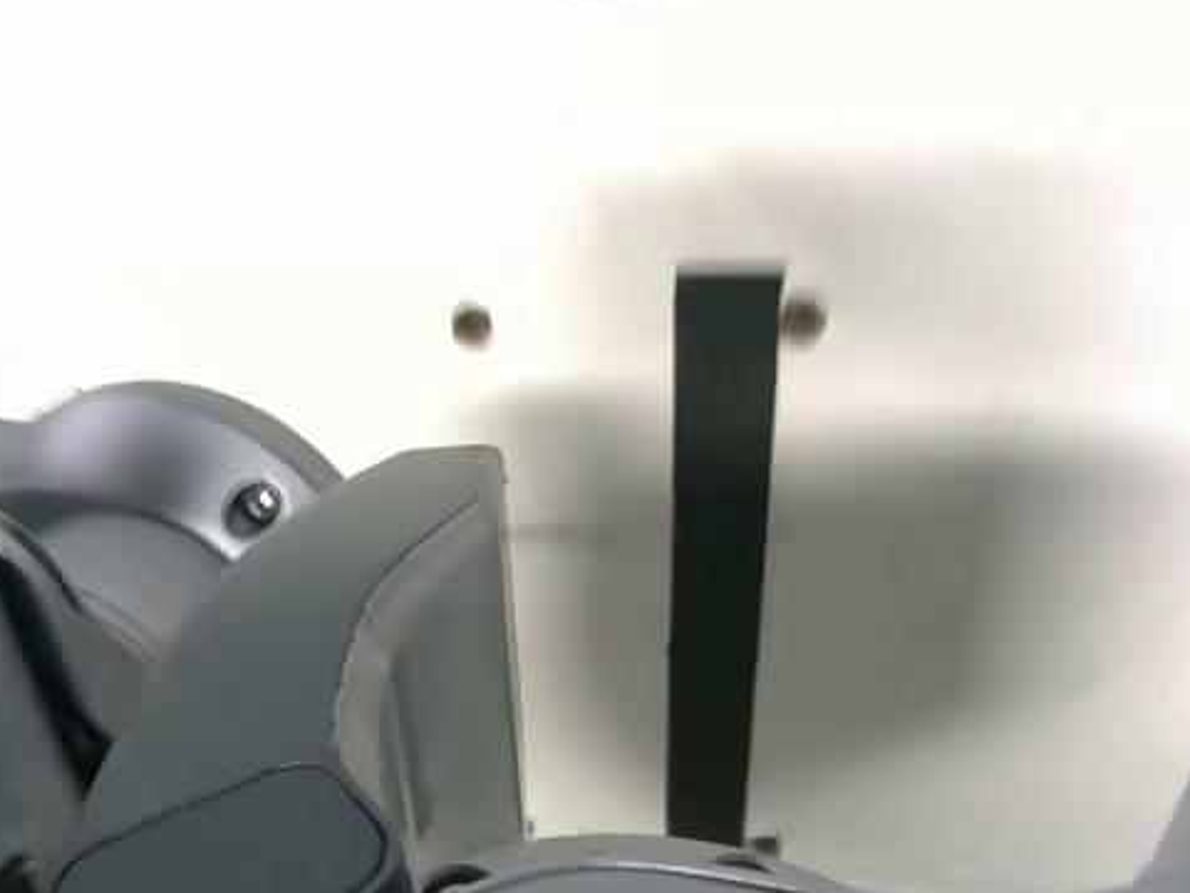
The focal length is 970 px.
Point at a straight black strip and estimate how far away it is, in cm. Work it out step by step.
Location: (722, 544)
Endpoints: (672, 554), (764, 555)
Size in pixels = sqrt((764 - 672)^2 + (555 - 554)^2) = 92 px
Actual size: about 1.9 cm
Distance = focal length * actual size / size in pixels = 970 * 1.9 / 92 = 20.0 cm
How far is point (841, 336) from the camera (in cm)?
18.4
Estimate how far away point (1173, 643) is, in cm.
19.9
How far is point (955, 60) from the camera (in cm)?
16.0
